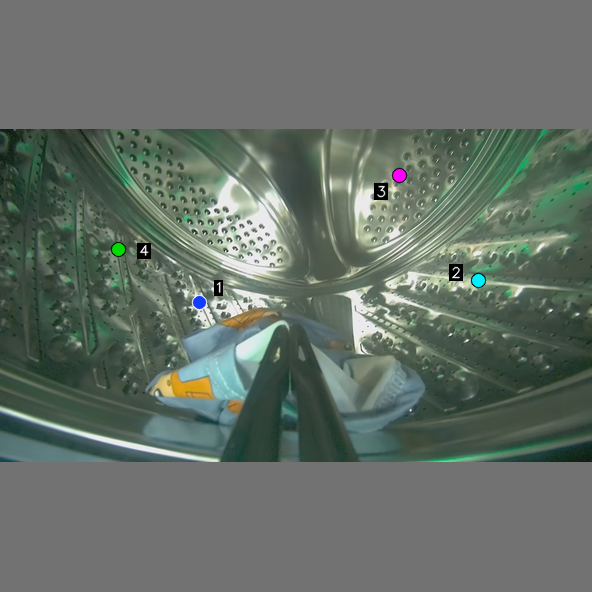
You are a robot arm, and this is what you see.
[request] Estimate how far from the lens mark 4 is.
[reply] Around 284 mm
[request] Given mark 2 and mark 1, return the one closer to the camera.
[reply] Mark 2
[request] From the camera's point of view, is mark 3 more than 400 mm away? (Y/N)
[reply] N
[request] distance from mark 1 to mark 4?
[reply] Around 121 mm
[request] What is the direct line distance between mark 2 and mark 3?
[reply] Around 148 mm
